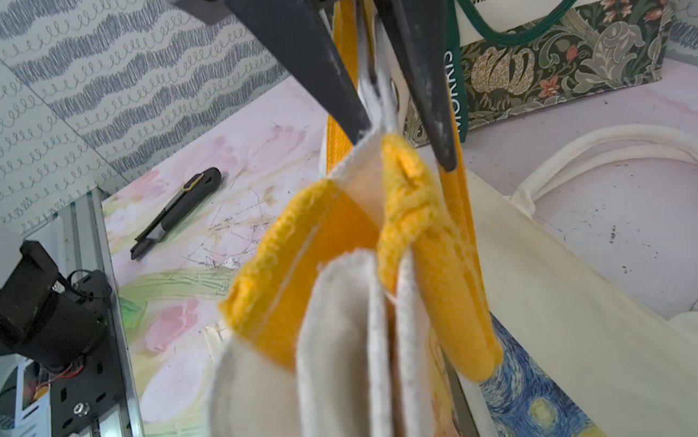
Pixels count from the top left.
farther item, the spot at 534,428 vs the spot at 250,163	spot at 250,163
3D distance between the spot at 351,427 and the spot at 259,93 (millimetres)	744
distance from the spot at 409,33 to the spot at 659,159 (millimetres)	383
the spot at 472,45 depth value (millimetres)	401
